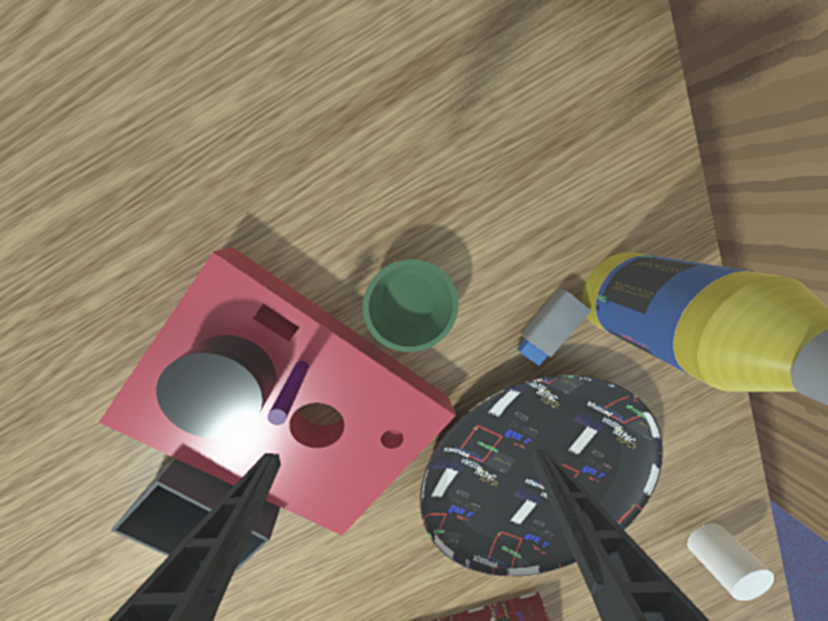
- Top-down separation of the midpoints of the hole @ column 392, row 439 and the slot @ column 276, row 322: 10.7cm
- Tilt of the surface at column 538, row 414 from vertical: 90 degrees
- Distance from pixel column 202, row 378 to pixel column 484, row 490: 22.4cm
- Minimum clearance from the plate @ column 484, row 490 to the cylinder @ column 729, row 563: 10.5cm
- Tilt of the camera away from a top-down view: 19 degrees
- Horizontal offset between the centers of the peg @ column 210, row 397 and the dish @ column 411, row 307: 11.3cm
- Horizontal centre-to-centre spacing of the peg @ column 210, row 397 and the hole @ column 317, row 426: 6.0cm
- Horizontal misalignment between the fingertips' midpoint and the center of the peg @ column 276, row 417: 5.8cm
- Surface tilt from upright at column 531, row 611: 0 degrees
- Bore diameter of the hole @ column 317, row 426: 3.5cm
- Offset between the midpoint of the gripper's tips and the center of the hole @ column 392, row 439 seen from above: 7.6cm
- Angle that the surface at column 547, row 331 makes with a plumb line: 89 degrees
